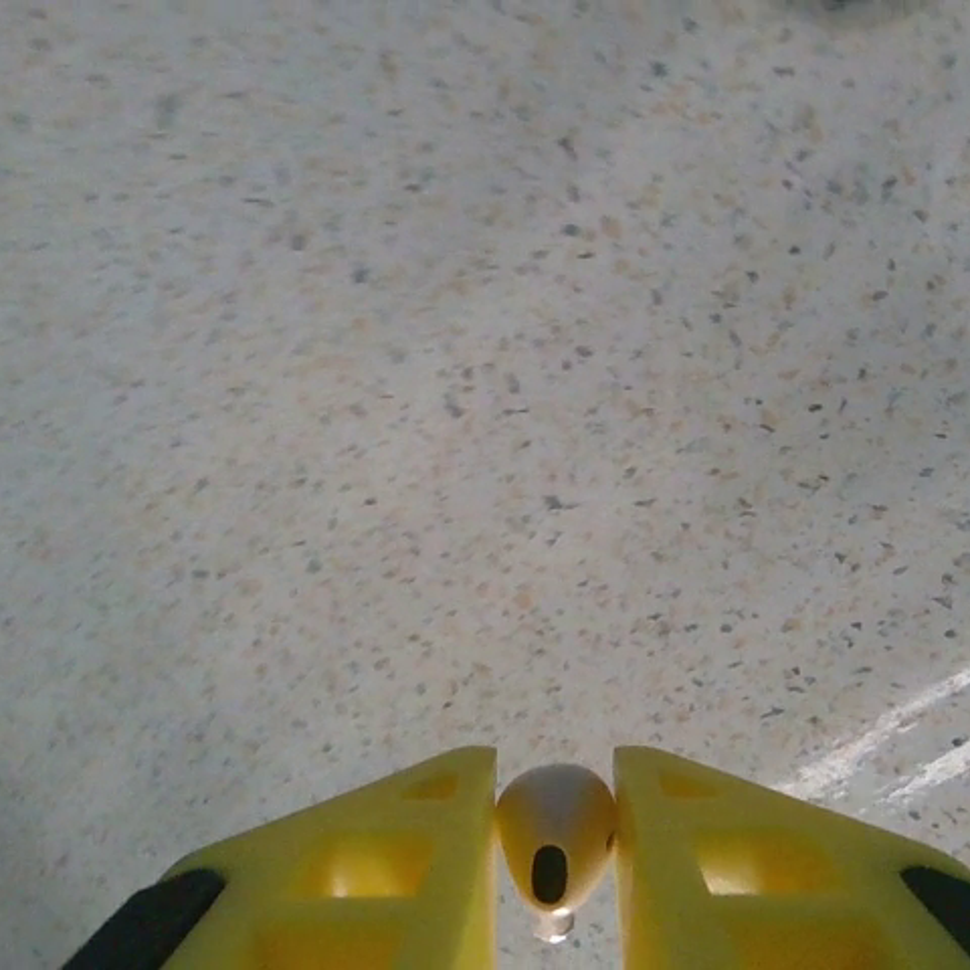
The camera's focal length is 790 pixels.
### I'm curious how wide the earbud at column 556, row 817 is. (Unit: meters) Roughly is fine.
I'd estimate 0.01 m.

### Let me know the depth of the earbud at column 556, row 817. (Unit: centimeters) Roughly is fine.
Depth: 8 cm.

